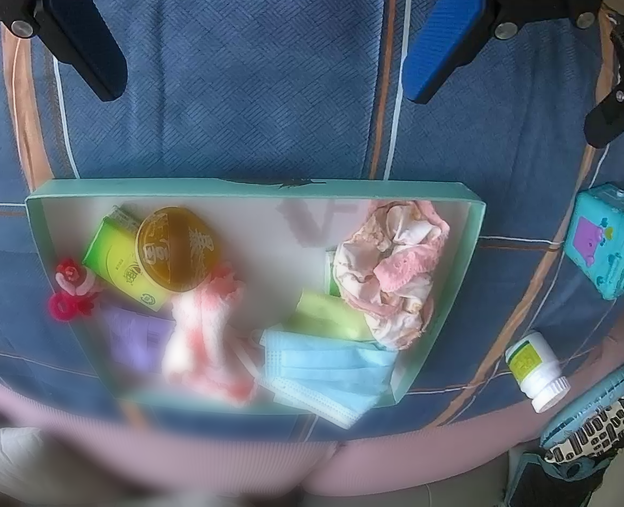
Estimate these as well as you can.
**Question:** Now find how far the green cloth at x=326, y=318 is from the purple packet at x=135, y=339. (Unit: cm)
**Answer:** That's roughly 15.0cm.

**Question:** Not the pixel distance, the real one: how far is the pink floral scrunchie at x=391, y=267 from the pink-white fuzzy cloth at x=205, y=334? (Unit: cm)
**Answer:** Close to 12.0cm.

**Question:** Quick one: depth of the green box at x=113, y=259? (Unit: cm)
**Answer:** Looks like 18.1cm.

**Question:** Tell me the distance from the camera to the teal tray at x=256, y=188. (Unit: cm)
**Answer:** Somewhere near 17.2cm.

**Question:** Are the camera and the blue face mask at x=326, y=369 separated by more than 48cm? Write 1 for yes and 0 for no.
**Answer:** 0

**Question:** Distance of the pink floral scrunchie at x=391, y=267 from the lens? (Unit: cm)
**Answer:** 18.1cm or so.

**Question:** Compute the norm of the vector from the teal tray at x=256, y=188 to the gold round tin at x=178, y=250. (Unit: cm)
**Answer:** 5.7cm

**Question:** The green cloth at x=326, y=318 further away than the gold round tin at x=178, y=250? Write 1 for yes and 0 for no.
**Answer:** 1

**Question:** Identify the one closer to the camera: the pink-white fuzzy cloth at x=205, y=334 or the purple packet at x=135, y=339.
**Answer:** The pink-white fuzzy cloth, I think.

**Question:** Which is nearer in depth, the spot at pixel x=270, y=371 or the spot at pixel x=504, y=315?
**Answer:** The spot at pixel x=270, y=371, by the look of it.

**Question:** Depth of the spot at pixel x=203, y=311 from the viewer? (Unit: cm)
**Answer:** Looks like 19.5cm.

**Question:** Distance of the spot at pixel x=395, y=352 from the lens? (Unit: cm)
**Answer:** Looks like 21.1cm.

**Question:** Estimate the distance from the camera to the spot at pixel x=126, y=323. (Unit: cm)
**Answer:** 22.5cm, roughly.

